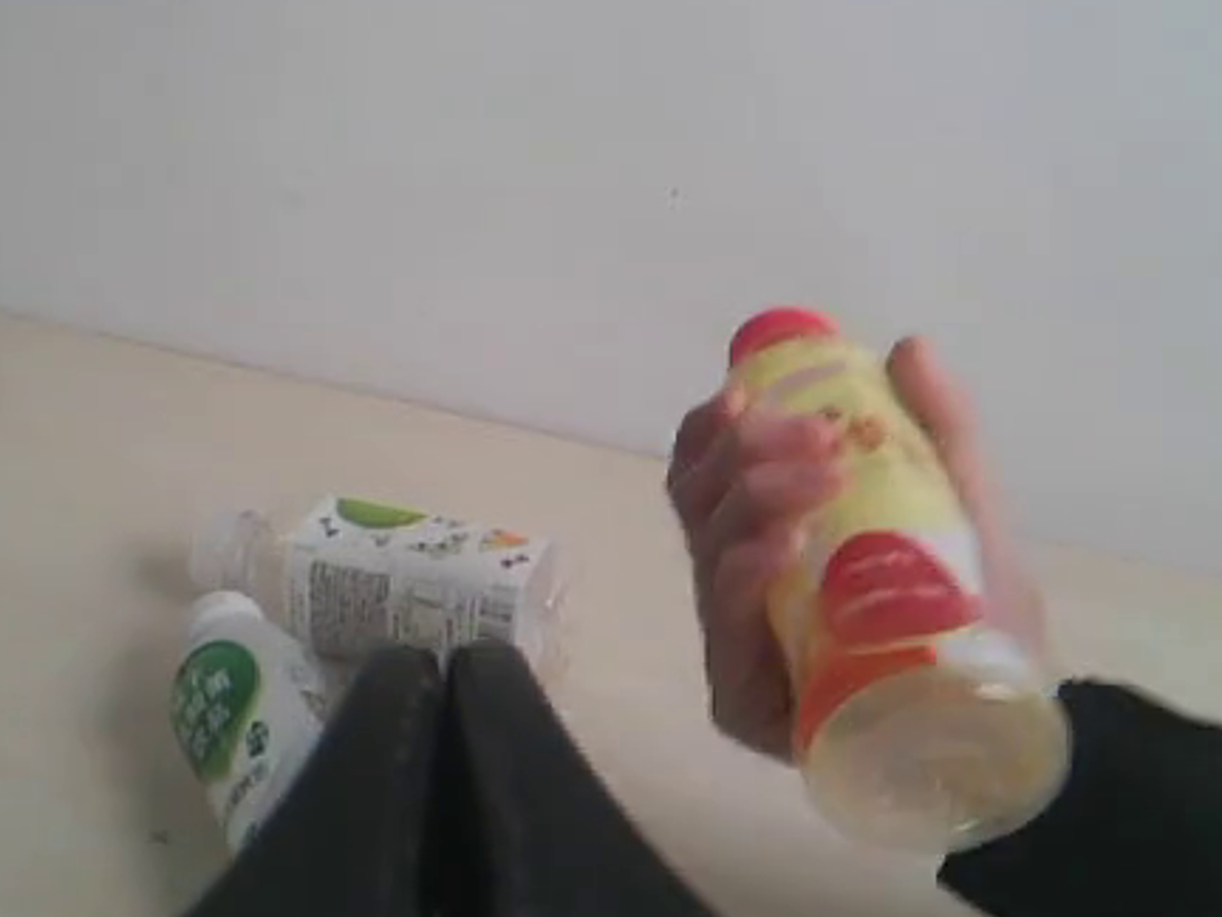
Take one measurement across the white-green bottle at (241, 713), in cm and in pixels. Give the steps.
True size ≈ 6.0 cm
Opposite edges: (180, 744), (319, 674)
Size in pixels = √((319 − 180)² + (744 − 674)²) = 156 px
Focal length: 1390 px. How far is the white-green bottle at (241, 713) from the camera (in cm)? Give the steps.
Distance = focal length × true size / size in pixels = 1390 × 6.0 / 156 = 53.5 cm
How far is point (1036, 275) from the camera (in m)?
0.706
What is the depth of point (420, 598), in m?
0.619
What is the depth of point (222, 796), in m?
0.514
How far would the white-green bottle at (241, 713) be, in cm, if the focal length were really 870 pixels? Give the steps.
Distance = focal length × true size / size in pixels = 870 × 6.0 / 156 = 33.5 cm
